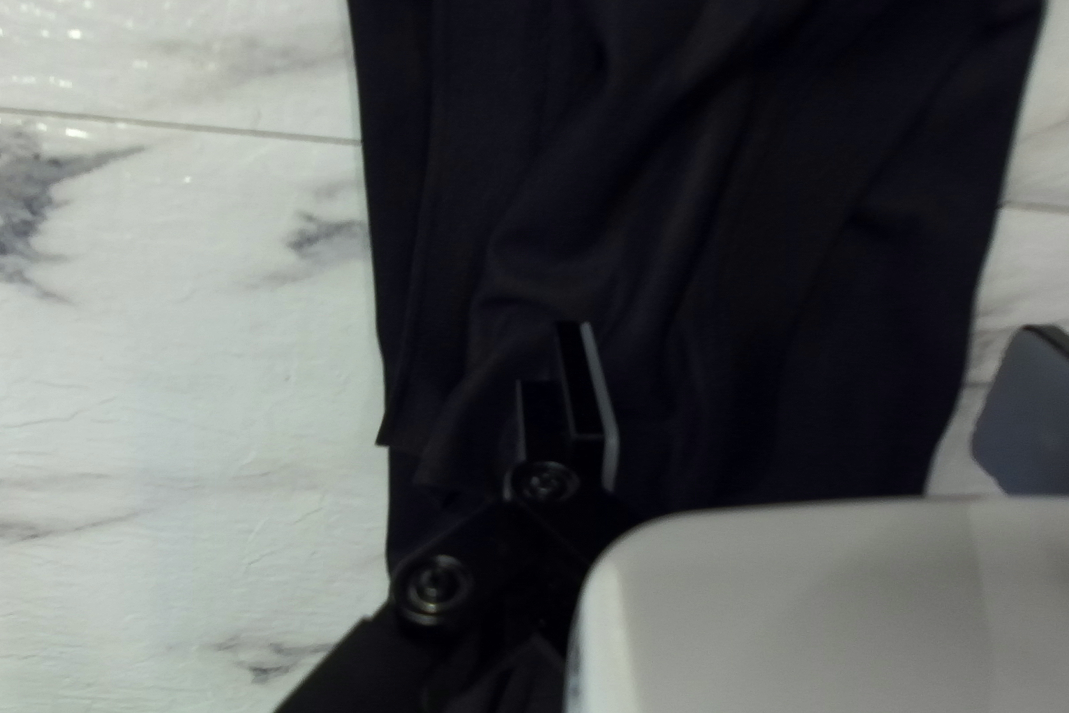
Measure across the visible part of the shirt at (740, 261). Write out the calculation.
Physical size ≈ 18.3 cm
Edge pixels: (374, 261), (982, 261)
Size in pixels = 982 - 374 = 608 px
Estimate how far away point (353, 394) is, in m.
0.239
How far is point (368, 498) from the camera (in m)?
0.256
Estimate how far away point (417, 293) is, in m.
0.212
